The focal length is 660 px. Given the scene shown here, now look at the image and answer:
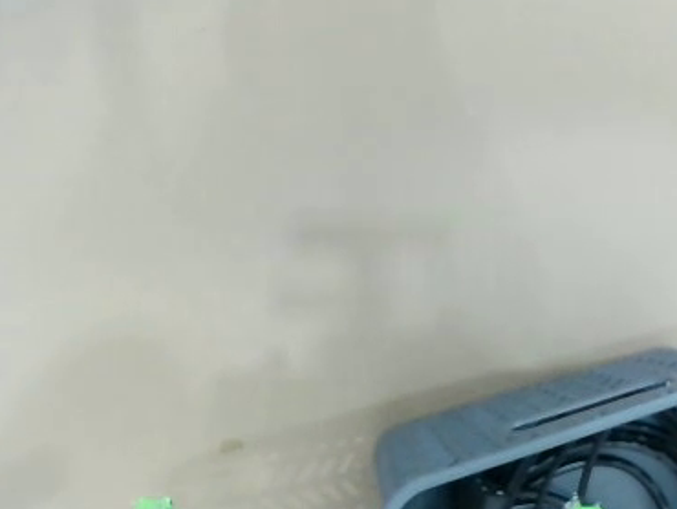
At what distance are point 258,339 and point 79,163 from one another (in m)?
0.14

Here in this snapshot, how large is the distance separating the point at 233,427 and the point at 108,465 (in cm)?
7.8

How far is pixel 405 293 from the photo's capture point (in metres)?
0.36

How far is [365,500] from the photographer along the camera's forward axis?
357 millimetres

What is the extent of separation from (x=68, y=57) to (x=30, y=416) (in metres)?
0.21

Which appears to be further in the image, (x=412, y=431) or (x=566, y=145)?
(x=566, y=145)

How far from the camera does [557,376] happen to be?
36.4cm

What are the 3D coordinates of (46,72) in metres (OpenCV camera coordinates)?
(-0.173, -0.109, 0.359)

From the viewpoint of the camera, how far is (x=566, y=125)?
369 millimetres

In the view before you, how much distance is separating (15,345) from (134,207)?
0.10 m

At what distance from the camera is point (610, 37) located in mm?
372

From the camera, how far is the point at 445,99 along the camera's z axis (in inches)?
14.44

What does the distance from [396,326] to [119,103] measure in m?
0.20

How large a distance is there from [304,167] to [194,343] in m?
0.11

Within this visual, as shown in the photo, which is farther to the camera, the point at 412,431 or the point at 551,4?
the point at 551,4

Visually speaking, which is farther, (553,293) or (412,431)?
(553,293)

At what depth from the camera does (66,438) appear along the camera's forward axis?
0.35m

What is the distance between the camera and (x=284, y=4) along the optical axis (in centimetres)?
36.6

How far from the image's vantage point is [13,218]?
0.36 meters

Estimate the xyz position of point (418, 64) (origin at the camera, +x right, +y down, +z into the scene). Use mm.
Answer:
(42, -108, 367)

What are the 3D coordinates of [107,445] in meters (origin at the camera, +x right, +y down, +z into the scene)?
(-0.134, 0.104, 0.354)
